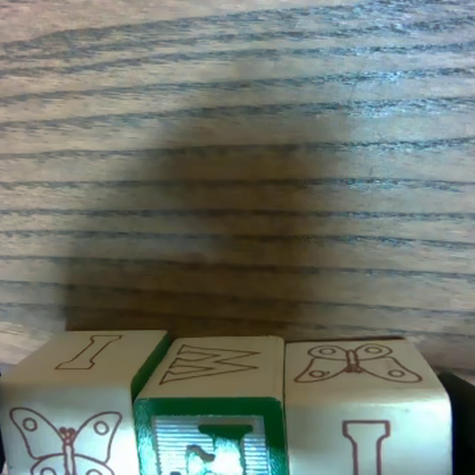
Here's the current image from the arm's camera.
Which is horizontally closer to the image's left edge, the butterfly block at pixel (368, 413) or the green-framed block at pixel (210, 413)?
the green-framed block
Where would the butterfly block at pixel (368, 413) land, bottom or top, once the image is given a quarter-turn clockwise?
bottom
